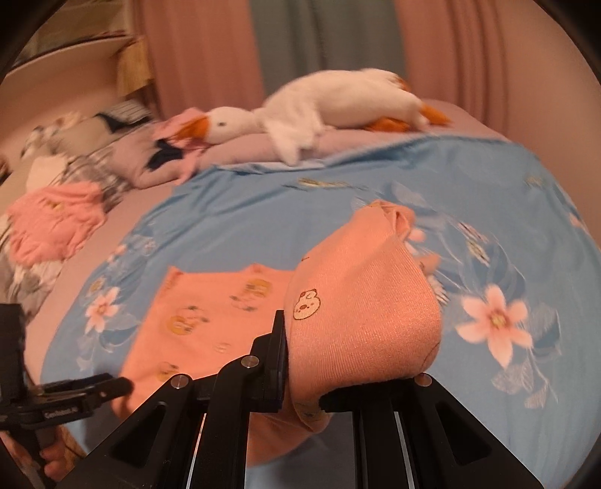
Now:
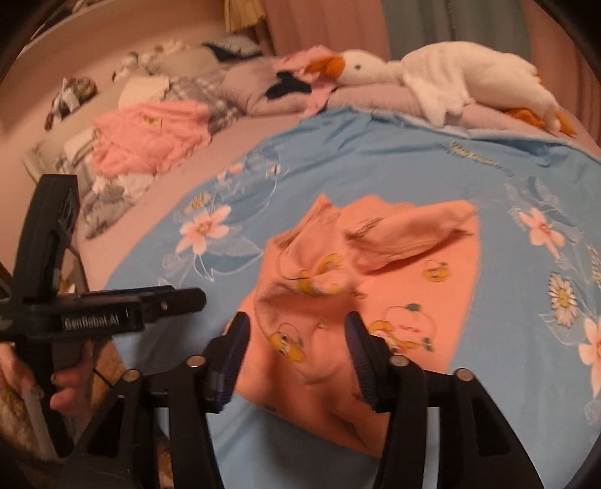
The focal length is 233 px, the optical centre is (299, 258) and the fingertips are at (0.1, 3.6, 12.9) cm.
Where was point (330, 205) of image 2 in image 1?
[182, 273]
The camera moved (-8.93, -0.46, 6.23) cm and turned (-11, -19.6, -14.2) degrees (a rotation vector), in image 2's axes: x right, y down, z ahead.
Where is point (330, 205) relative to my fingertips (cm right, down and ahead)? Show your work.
In image 1: (182, 273)
Lens distortion: too large to triangulate
Estimated depth ≈ 25.7 cm
Right of the camera ≈ 3.4 cm
Down from the camera ≈ -6.0 cm
From the fingertips = (right, down, depth) − fingertips = (3.4, -6.0, 25.7) − (0.1, 3.6, 12.9) = (3.3, -9.6, 12.8) cm
Would the fingertips close on that exact spot? no
